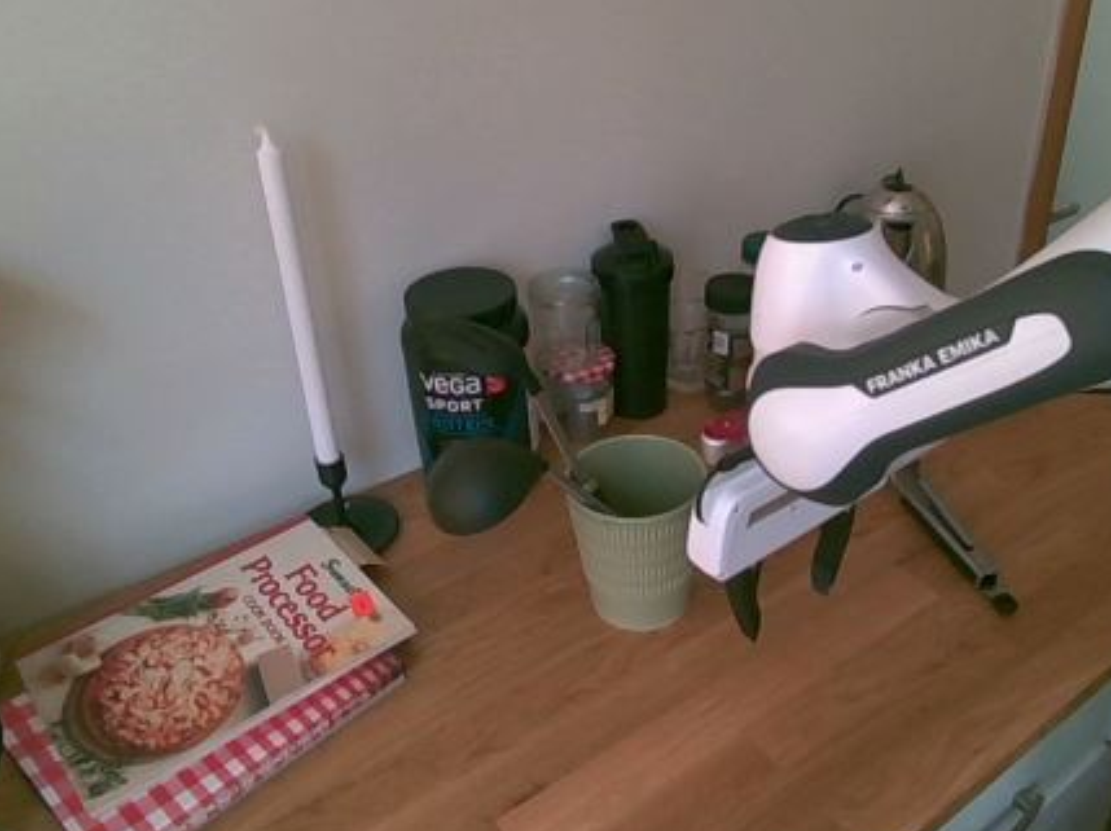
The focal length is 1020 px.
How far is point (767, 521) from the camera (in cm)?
76.0
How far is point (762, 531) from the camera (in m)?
0.761
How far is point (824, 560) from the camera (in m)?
0.867
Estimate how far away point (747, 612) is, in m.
0.816
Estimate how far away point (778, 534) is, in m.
0.775
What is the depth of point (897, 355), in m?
0.537
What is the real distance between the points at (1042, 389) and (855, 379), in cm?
10.1
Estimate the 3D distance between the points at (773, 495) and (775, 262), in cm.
17.8
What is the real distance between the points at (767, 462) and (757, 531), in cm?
15.7
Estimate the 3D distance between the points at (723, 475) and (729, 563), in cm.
7.1
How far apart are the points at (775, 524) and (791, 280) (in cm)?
19.8
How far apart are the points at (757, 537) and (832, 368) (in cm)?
22.7
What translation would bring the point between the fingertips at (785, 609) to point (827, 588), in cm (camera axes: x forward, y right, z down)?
1.2, 3.7, -1.5
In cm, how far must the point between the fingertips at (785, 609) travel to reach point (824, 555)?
5.6
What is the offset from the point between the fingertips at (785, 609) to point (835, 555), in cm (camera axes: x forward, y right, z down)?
-0.8, 4.0, -4.7
